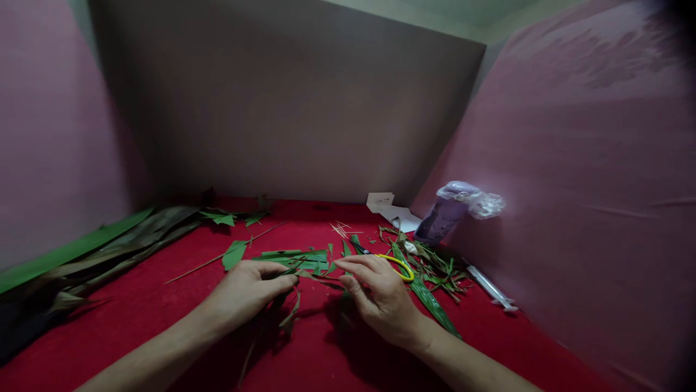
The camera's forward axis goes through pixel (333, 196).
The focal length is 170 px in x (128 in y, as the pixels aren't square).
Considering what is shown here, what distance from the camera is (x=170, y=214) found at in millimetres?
395

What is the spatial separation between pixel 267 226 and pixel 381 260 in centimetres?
30.9

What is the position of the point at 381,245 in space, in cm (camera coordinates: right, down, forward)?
(12.1, 16.4, 43.2)

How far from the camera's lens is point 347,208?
0.616 metres

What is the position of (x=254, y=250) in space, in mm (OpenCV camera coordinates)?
(-170, 151, 361)

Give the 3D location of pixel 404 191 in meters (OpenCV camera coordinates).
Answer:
(0.271, -0.026, 0.651)

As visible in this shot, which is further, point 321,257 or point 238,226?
point 238,226

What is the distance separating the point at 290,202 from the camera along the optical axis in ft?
1.887

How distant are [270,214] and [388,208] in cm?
40.9

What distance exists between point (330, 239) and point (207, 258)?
25.5cm

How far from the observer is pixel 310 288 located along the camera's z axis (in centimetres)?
28.9

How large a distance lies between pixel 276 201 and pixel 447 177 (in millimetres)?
529

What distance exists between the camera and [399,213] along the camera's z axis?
590mm

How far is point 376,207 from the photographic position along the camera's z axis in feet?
2.080

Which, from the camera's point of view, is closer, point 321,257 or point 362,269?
point 362,269

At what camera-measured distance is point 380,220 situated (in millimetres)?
535

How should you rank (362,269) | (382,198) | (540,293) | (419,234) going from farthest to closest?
(382,198) > (419,234) > (540,293) > (362,269)

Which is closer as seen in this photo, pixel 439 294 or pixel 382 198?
pixel 439 294

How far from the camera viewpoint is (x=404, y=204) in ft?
2.185

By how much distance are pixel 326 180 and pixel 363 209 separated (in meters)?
0.204

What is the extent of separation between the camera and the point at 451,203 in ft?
1.242

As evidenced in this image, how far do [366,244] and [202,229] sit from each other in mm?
399

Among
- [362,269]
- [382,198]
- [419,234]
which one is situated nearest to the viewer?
[362,269]
